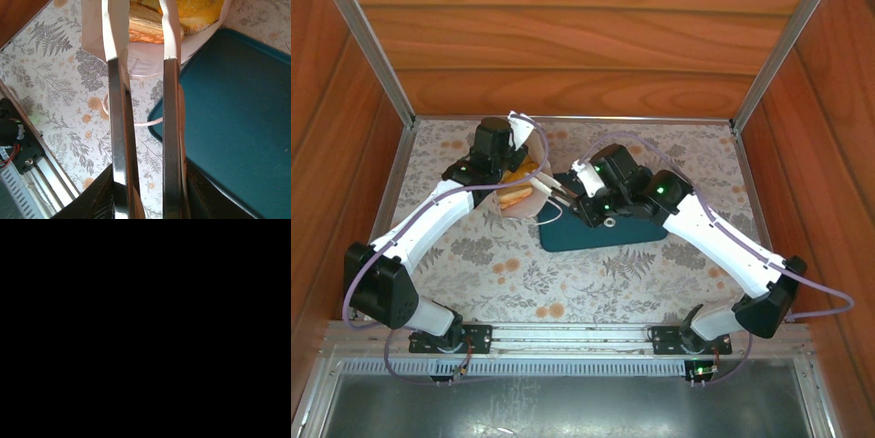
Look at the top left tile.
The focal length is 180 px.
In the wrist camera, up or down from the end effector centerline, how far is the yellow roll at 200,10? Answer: up 8.9 cm
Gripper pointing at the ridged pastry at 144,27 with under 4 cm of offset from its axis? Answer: no
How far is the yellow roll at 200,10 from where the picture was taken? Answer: 28.7 cm
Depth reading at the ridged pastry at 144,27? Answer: 26.9 cm
